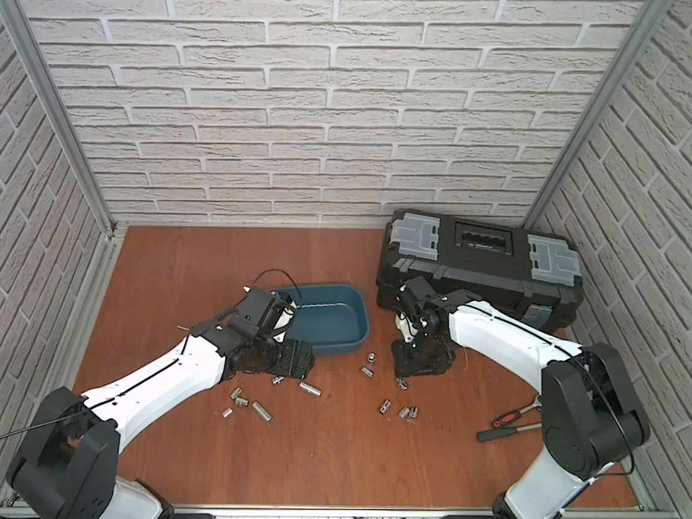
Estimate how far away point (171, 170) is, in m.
1.130
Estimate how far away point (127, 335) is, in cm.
101.6
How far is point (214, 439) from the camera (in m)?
0.865
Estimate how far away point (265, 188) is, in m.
1.165
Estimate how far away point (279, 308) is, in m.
0.690
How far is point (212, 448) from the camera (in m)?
0.856
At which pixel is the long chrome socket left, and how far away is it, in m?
(259, 408), 0.897 m
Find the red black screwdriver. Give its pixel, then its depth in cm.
(505, 425), 87.6 cm
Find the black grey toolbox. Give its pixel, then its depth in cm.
(520, 268), 91.2 cm
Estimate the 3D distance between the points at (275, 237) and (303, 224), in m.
0.100
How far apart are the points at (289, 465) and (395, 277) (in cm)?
43.5
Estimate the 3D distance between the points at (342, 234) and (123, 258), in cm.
59.3
